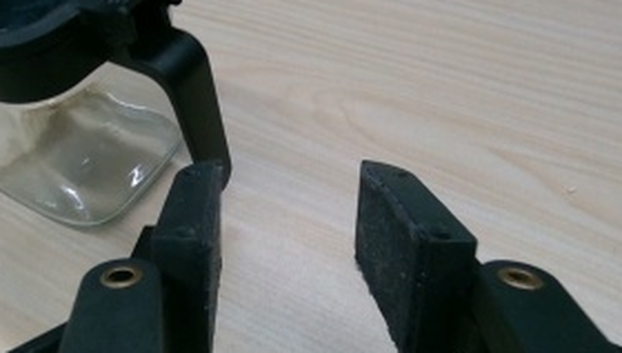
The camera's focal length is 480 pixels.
Input: Between the surface at 83,9 and the surface at 574,212, which is further from where the shot was taken?
Output: the surface at 574,212
Input: Is it the surface at 249,58 or the surface at 332,291 that's closer to the camera?
Output: the surface at 332,291
Input: How far off is the surface at 223,147 from whoever took this picture?
Output: roughly 16.8 cm
Input: Please report the distance between the lens and the surface at 238,132.
Output: roughly 21.7 cm
